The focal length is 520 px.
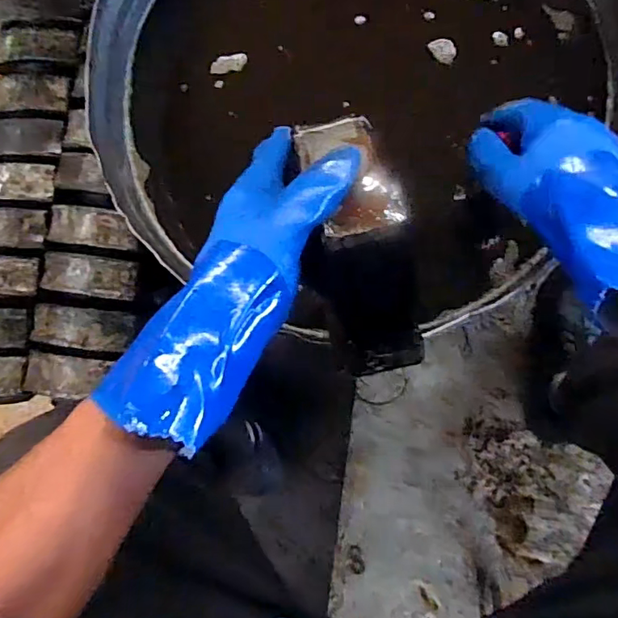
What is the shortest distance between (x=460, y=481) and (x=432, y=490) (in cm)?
4.7

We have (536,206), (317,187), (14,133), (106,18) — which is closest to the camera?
(317,187)

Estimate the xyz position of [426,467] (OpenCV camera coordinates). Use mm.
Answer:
(190, 251, 868)

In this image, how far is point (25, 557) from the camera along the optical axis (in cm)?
30.0

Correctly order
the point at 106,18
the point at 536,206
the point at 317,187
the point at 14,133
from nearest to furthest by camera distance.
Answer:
the point at 317,187
the point at 536,206
the point at 106,18
the point at 14,133

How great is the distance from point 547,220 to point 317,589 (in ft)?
2.38

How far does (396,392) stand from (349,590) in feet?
1.04

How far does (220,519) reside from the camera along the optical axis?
1.654 feet

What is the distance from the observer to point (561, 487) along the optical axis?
0.84 meters

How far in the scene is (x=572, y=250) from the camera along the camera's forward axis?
32.5cm

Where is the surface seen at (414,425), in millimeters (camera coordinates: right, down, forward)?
(173, 184, 868)

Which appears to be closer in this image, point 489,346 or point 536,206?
point 536,206

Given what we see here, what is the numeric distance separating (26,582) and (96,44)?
0.51 meters

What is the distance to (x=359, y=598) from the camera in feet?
2.86

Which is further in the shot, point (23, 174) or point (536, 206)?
point (23, 174)

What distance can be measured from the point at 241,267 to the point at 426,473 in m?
0.67

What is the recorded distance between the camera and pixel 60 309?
79.8cm

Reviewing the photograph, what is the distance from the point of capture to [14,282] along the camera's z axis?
0.82 m

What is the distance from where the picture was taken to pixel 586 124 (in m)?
0.37

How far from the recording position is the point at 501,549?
85.8cm

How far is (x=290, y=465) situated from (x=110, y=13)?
28.07 inches

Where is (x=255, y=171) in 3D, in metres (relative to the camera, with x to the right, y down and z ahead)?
(-0.039, -0.102, 0.375)

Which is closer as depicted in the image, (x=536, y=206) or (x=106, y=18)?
(x=536, y=206)
